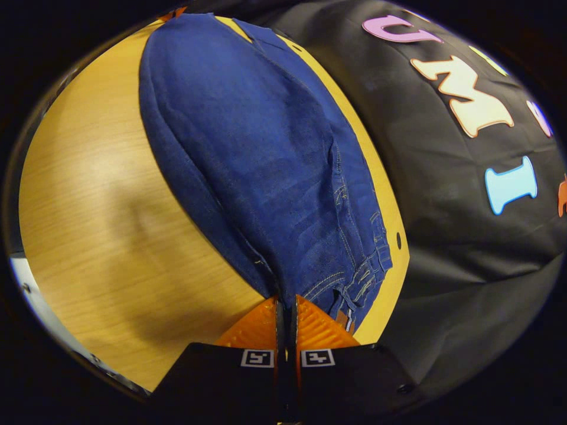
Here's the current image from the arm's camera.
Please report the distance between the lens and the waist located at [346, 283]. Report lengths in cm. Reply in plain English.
From where the picture was taken, the waist located at [346, 283] is about 18.9 cm away.

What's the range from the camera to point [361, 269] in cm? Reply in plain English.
Along the camera's viewing axis, point [361, 269] is 21.8 cm out.

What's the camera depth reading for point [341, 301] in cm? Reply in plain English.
The photo places point [341, 301] at a depth of 17.5 cm.

